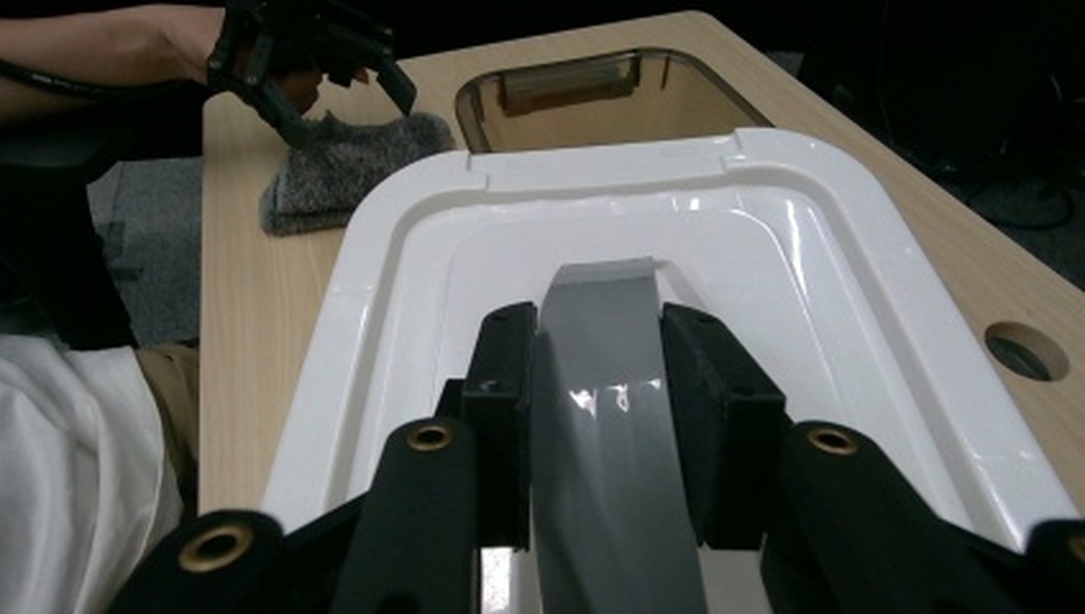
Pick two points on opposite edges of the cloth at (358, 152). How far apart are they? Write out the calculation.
Actual size ≈ 16.2 cm
Edges: (261, 222), (411, 115)
Size in the image = sqrt((411 - 261)^2 + (222 - 115)^2) = 184 px
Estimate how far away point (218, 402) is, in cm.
34.5
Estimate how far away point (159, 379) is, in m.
0.443
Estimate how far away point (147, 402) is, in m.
0.421
